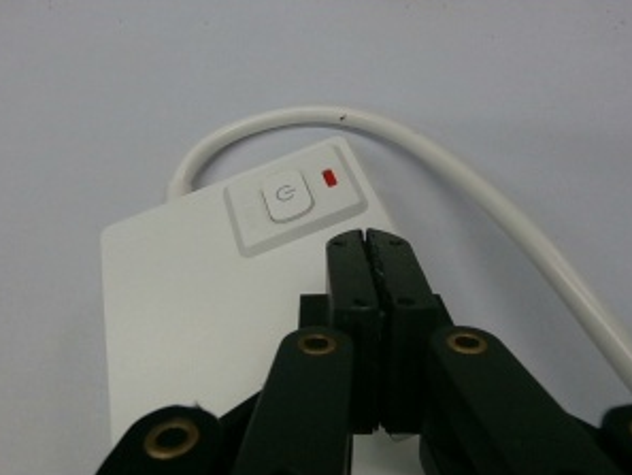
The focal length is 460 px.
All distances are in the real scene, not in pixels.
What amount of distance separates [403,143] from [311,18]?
107 millimetres

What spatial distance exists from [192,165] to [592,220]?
14.1cm

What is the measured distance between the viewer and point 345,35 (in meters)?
0.22

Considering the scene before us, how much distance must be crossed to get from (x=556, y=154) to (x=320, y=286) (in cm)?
10.4

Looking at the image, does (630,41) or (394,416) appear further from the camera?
(630,41)

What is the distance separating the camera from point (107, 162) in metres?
0.20

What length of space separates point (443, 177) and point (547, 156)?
36mm

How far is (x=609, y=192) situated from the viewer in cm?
14.4

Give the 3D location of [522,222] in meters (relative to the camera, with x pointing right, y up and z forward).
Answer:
(0.054, 0.004, 0.121)

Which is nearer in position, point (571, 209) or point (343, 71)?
point (571, 209)

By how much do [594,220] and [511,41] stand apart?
0.09 metres

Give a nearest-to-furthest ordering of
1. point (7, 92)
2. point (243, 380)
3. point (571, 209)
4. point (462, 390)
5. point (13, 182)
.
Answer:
point (462, 390) → point (243, 380) → point (571, 209) → point (13, 182) → point (7, 92)

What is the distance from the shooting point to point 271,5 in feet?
0.81

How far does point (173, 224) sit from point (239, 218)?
0.073ft

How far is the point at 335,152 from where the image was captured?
0.14 metres

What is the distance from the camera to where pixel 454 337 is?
0.237 ft

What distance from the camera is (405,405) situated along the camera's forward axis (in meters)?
0.08

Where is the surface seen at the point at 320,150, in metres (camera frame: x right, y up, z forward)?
(0.001, 0.027, 0.145)

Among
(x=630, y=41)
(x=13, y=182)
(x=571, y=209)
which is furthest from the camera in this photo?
(x=13, y=182)

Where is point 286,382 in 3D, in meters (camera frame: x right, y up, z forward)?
(-0.004, -0.020, 0.064)

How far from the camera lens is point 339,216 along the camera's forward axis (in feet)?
0.43

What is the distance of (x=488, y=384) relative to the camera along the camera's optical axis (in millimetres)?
62

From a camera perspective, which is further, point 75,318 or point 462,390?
point 75,318
